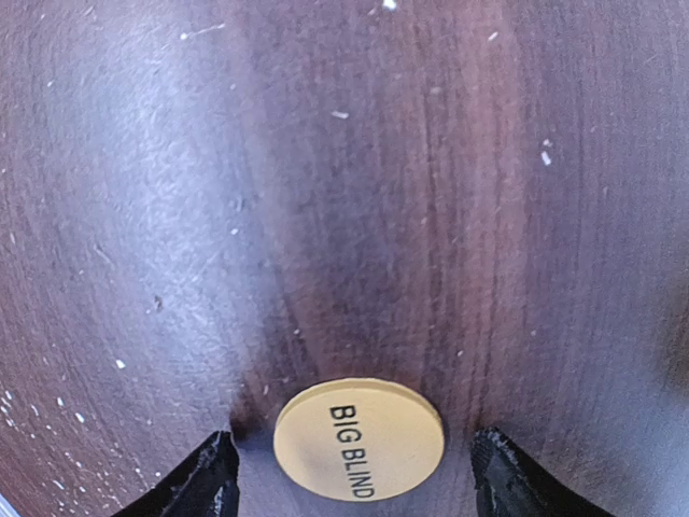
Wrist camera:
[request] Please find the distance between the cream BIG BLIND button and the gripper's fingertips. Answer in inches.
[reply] 0.2 inches
